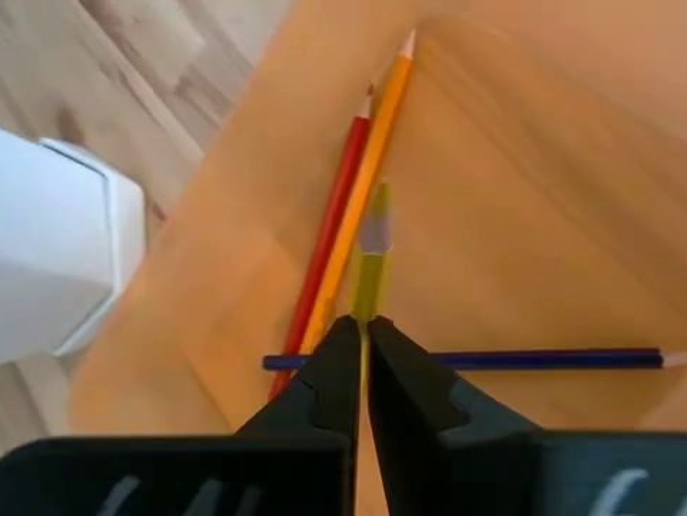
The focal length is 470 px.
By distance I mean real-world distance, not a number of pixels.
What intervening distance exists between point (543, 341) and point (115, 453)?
179 mm

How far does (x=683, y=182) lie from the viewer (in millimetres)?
167

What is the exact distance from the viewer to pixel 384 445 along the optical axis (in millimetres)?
86

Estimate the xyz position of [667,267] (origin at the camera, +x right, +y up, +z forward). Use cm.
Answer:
(11.5, -0.3, 16.8)

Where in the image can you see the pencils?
[355,214]

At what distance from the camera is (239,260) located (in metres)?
0.242

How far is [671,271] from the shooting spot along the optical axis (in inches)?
6.60

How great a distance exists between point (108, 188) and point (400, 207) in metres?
0.163

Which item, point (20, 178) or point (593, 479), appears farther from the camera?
point (20, 178)

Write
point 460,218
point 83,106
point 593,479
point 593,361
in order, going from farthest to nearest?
point 83,106
point 460,218
point 593,361
point 593,479

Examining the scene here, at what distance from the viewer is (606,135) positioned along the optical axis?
17.7 cm

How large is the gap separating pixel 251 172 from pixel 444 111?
10.2 cm

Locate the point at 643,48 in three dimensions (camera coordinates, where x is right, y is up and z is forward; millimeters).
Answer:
(110, 77, 173)

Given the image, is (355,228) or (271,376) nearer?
(355,228)

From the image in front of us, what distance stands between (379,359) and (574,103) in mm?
148

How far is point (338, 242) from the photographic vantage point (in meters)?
0.213

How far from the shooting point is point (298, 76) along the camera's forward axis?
0.233 m

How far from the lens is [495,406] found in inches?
2.63
